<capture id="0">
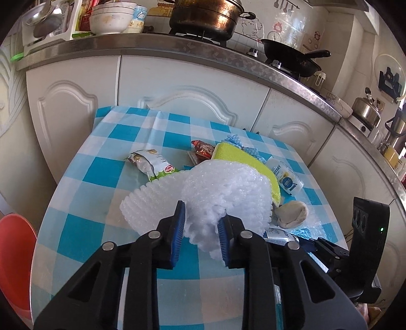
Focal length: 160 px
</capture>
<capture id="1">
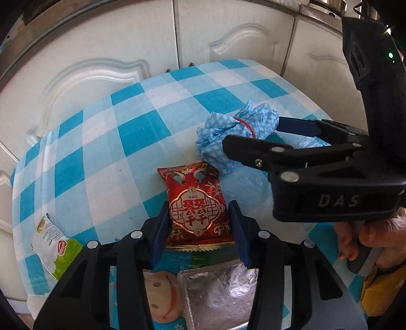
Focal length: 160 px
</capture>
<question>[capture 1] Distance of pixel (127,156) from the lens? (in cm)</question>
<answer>15.6</answer>
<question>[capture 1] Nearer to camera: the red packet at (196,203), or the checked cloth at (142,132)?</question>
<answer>red packet</answer>
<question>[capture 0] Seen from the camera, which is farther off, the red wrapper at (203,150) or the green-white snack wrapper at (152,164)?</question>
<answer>red wrapper</answer>
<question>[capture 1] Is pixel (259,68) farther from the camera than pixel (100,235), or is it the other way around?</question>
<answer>pixel (259,68)</answer>
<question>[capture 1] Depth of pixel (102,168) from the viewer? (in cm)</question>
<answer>14.8</answer>
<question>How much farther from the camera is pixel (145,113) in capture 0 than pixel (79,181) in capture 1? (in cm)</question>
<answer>22.6</answer>
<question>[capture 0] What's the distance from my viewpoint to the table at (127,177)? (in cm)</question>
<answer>21.2</answer>
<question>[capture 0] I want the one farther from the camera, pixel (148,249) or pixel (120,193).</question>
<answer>pixel (120,193)</answer>
